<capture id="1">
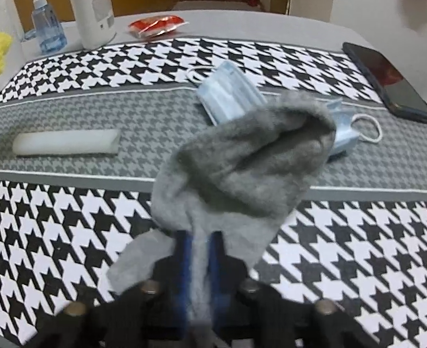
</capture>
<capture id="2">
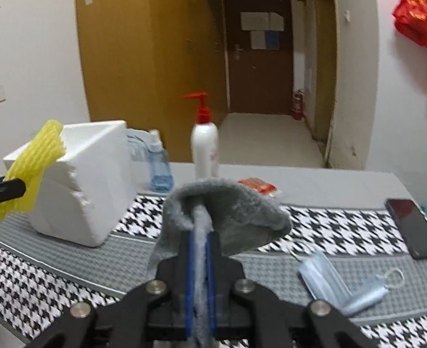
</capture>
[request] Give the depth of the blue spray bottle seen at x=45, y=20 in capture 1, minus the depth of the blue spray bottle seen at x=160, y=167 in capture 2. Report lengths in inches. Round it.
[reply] -9 inches
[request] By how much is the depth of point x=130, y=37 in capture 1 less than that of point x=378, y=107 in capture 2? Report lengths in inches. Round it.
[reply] 30 inches
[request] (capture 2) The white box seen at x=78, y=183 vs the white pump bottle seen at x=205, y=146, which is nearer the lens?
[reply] The white box
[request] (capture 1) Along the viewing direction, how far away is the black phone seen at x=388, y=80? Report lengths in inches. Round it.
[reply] 9 inches
